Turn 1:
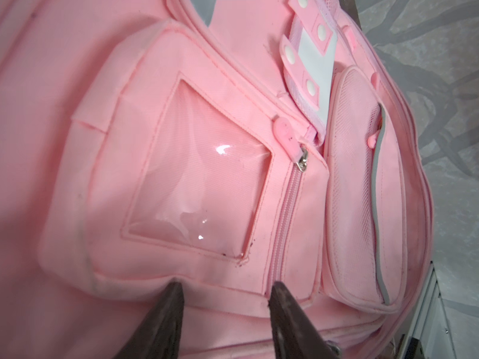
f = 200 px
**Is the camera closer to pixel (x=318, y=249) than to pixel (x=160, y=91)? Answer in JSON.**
{"estimate": false}

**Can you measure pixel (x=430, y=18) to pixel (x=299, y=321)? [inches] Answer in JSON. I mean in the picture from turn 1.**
{"estimate_in": 23.5}

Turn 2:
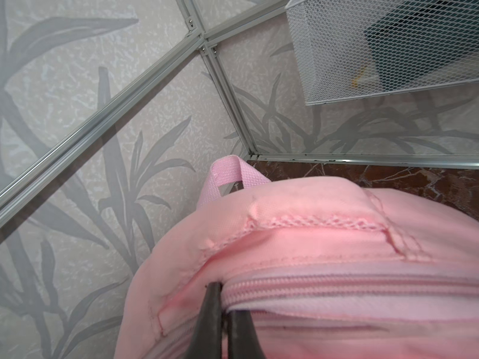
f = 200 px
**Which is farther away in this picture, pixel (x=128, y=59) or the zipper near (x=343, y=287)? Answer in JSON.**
{"estimate": "pixel (x=128, y=59)"}

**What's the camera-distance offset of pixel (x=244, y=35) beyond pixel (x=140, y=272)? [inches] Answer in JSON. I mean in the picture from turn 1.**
{"estimate_in": 1.8}

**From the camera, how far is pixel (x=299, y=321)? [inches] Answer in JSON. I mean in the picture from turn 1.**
{"estimate_in": 2.8}

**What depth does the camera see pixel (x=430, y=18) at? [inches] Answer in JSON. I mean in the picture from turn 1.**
{"estimate_in": 16.4}

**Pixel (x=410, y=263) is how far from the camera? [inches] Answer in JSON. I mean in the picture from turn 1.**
{"estimate_in": 9.0}

